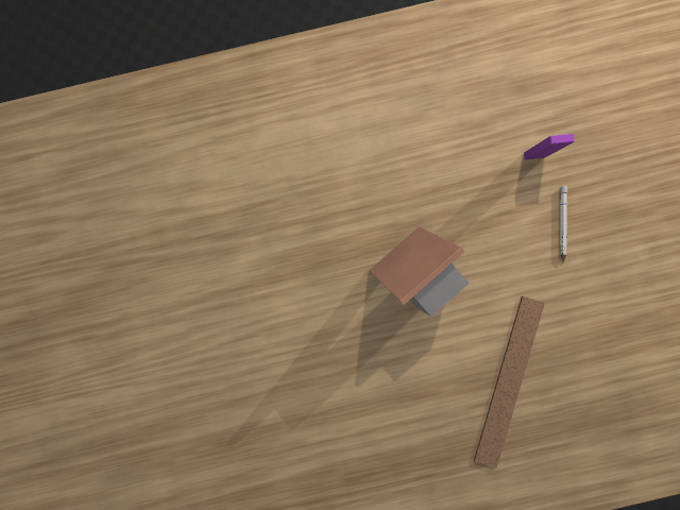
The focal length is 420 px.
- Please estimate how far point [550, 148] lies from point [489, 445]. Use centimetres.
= 33.1
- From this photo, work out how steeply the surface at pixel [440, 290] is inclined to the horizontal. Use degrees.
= 0
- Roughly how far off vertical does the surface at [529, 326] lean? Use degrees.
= 90
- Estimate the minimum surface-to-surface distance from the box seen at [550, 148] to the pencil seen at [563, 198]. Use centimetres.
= 3.7
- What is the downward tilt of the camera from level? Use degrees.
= 88
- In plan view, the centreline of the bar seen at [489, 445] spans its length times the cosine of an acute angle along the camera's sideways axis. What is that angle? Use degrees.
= 73
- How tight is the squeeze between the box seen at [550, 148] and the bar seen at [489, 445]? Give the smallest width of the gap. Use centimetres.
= 15.6
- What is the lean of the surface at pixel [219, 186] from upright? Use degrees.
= 90
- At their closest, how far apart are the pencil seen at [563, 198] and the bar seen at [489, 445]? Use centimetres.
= 4.9
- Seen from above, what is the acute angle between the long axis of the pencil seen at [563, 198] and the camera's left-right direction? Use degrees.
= 89
